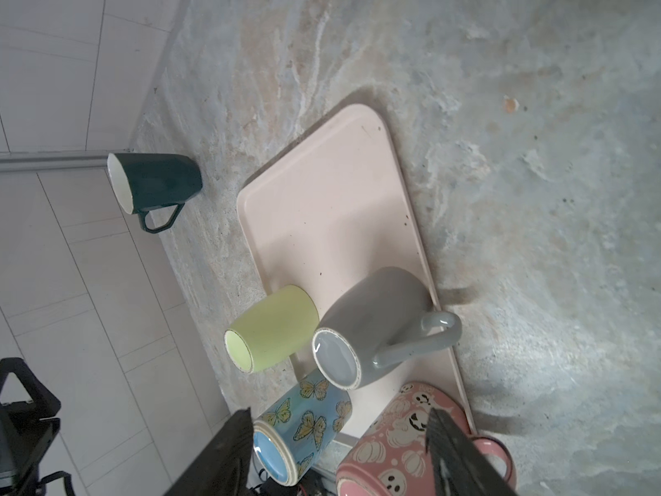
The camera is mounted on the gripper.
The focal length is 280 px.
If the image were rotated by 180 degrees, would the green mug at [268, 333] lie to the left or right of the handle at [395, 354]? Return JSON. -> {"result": "right"}
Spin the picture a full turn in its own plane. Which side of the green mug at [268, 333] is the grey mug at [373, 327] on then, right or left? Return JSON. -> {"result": "right"}
